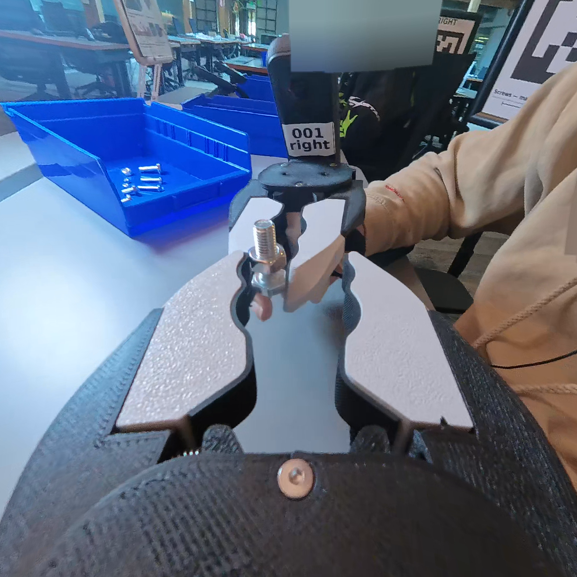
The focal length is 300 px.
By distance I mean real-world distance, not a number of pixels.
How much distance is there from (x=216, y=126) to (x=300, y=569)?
0.53m

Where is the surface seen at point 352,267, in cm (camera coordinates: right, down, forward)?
(2.5, -0.9, 11.3)

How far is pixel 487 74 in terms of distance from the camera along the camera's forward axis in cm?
57.7

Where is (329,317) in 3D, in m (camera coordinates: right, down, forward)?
(0.044, 0.029, 0.308)

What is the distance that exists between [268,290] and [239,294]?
1.88 inches

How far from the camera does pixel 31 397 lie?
22.1cm

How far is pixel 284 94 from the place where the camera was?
0.20 m

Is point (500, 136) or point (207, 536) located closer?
point (207, 536)

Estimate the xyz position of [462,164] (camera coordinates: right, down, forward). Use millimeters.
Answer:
(212, -152, 346)

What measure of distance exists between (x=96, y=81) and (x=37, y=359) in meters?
5.12

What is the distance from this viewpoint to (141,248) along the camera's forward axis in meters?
0.37

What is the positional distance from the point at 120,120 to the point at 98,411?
0.64 meters

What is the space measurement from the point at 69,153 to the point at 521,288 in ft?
1.64

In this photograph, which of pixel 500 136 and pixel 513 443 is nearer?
pixel 513 443

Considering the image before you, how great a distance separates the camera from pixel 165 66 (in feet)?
15.07

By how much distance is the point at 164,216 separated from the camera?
391 mm

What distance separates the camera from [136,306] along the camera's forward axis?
296 mm

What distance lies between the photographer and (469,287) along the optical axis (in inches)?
64.29

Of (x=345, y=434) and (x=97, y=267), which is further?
(x=97, y=267)

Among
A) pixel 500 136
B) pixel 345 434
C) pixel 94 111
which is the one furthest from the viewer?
pixel 94 111

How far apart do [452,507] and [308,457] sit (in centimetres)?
2.4

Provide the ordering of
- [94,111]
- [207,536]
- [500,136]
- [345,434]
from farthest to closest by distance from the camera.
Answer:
[94,111], [500,136], [345,434], [207,536]

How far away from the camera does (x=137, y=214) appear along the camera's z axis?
0.36m
